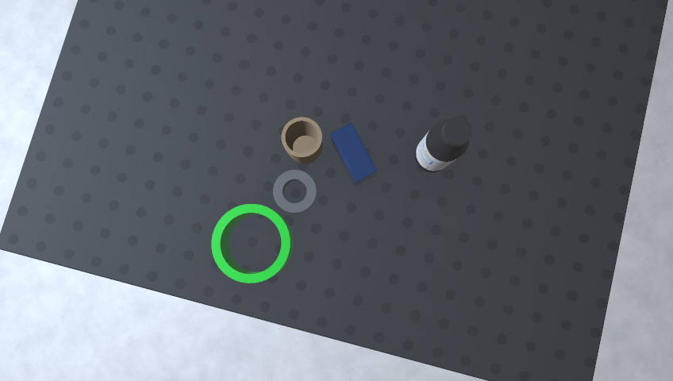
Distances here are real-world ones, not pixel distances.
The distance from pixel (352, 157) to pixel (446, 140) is 13 centimetres.
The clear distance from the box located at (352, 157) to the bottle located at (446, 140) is 6 centimetres.
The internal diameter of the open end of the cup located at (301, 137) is 4 centimetres.
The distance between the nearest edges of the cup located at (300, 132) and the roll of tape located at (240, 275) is 7 centimetres.
